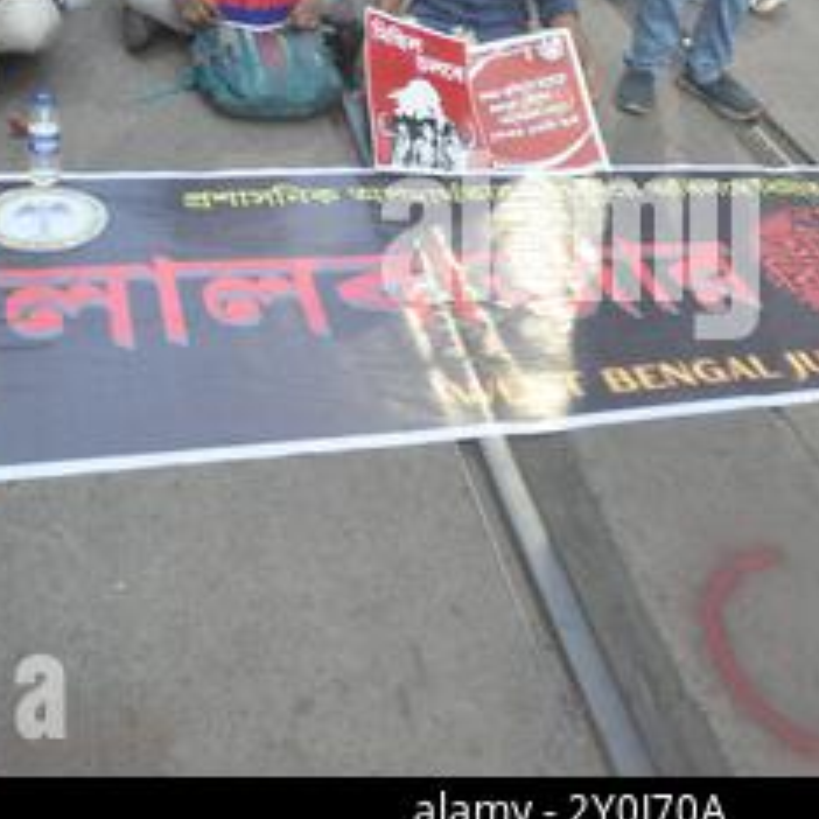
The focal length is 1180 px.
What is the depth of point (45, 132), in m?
3.234
